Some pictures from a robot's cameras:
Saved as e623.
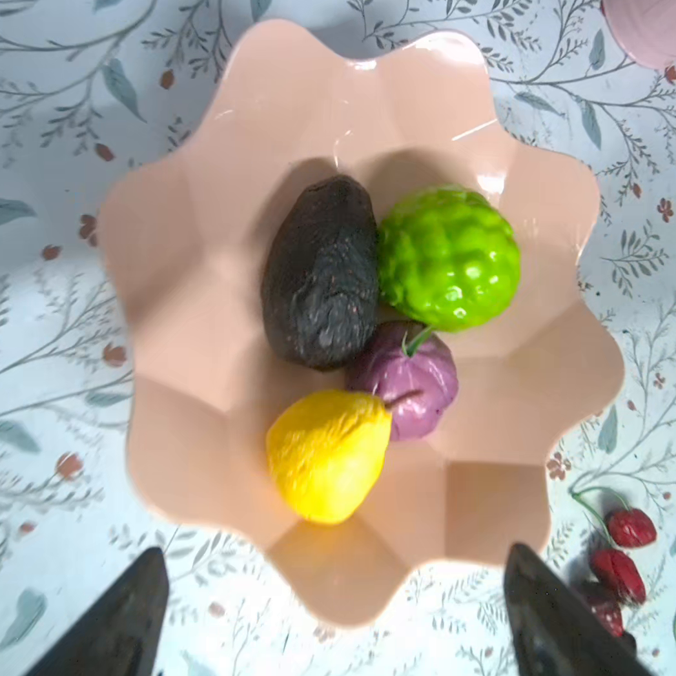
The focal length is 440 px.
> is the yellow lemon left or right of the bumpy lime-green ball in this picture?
left
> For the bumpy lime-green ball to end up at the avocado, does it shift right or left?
left
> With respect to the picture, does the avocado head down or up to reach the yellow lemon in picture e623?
down
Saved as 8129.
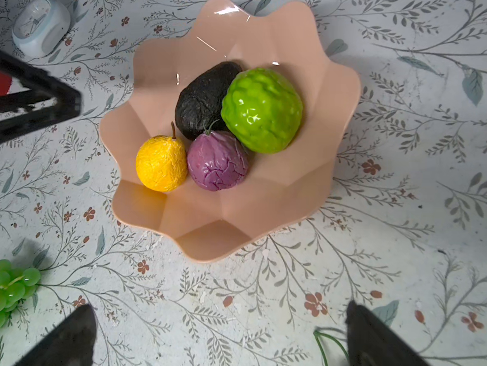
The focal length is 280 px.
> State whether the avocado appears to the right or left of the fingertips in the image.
left
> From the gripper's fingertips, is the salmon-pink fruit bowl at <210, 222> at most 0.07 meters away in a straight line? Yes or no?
no
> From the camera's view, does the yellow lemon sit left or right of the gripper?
left
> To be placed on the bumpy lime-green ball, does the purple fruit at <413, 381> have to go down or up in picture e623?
up
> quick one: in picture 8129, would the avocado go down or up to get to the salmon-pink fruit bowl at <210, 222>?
down
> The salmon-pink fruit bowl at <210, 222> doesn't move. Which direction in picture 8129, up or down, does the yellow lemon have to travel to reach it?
down
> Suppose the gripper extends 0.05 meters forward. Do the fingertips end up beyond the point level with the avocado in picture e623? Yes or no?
no
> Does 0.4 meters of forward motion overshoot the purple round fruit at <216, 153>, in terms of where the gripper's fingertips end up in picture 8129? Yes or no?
yes
